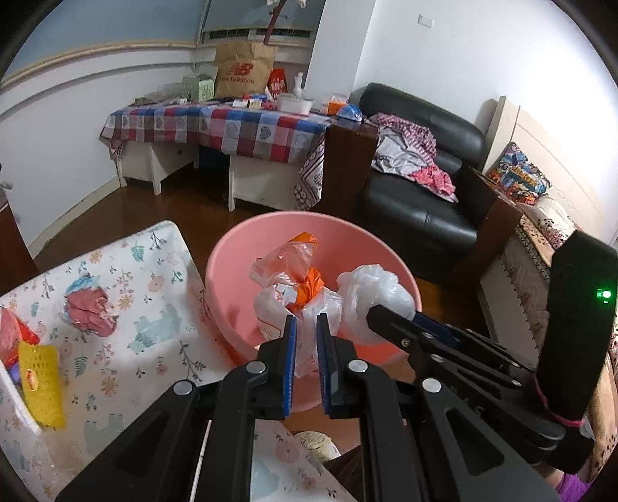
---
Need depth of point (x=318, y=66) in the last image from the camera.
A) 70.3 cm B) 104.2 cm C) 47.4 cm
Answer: B
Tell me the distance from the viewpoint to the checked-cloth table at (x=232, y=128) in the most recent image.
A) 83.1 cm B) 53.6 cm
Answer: A
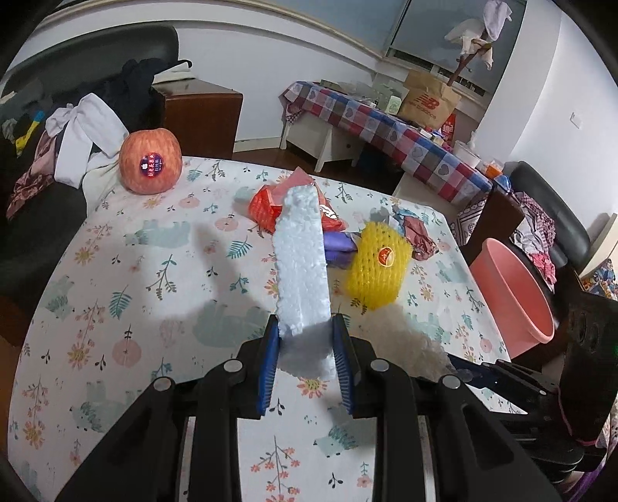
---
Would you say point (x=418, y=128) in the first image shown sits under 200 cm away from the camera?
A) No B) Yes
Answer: B
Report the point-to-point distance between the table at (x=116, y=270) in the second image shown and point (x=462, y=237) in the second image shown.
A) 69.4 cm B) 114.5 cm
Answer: B
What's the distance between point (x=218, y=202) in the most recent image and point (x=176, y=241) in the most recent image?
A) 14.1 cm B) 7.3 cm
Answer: B
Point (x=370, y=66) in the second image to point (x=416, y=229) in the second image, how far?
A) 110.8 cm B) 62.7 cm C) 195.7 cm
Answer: C
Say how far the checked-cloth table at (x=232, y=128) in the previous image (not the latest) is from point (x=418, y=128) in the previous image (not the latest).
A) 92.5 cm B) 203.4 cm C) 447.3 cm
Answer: A
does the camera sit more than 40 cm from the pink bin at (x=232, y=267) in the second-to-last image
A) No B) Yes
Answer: A
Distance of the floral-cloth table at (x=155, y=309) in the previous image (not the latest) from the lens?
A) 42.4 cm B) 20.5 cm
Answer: B
